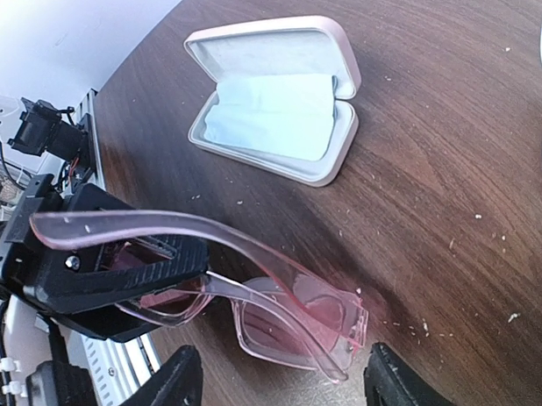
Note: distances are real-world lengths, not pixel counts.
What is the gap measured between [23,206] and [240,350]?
0.572ft

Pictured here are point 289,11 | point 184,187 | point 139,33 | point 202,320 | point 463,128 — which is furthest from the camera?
point 139,33

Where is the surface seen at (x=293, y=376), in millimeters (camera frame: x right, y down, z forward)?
(15, 118, 179)

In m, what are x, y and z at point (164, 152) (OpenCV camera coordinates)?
(-0.125, -0.059, 0.330)

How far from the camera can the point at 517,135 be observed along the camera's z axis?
0.500ft

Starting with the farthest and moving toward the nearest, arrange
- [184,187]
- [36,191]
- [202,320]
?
[184,187], [202,320], [36,191]

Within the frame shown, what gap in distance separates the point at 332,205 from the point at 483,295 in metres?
0.119

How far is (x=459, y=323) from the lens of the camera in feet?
0.463

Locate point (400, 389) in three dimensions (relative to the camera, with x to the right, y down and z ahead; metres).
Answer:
(0.033, 0.048, 0.061)

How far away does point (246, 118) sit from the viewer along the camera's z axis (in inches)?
10.27

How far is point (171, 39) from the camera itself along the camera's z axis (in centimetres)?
44.7

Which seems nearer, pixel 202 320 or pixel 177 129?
pixel 202 320

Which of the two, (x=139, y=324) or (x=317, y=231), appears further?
(x=317, y=231)

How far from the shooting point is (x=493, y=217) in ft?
0.489

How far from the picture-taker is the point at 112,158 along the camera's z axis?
0.399 m

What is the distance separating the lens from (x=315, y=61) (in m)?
0.204

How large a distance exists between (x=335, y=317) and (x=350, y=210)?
7.4cm

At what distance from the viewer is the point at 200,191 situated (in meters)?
0.277

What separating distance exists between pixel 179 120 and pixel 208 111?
62mm

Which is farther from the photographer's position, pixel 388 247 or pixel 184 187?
pixel 184 187

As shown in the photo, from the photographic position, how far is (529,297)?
0.402ft

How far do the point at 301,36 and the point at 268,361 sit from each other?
0.226 meters

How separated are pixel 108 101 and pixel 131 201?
29.1 centimetres
